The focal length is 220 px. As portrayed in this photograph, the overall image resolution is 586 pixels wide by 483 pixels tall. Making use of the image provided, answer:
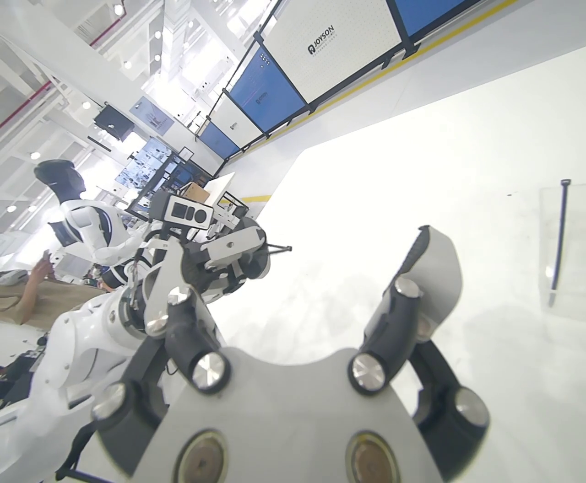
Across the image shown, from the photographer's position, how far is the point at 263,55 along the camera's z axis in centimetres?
254.5

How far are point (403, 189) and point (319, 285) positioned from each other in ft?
0.660

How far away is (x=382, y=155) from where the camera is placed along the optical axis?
0.406 metres

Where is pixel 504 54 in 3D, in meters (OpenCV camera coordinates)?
(1.174, -1.000, 1.168)

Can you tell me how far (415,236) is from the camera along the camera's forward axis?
270mm

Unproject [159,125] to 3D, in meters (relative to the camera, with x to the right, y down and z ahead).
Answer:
(-3.060, -2.324, 4.514)

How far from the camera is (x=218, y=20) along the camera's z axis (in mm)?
4072

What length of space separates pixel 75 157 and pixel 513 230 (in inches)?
281.09

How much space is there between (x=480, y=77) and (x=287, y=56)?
205.9cm

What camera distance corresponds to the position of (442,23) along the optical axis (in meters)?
1.653

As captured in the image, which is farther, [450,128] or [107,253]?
[107,253]

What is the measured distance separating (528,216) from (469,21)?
7.399ft

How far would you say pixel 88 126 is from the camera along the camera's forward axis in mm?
4622

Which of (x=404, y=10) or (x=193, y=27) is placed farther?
(x=193, y=27)

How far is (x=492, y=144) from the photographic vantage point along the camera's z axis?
26.7 cm

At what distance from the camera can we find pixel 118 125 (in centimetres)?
435.0

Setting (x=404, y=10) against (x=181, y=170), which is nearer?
(x=404, y=10)
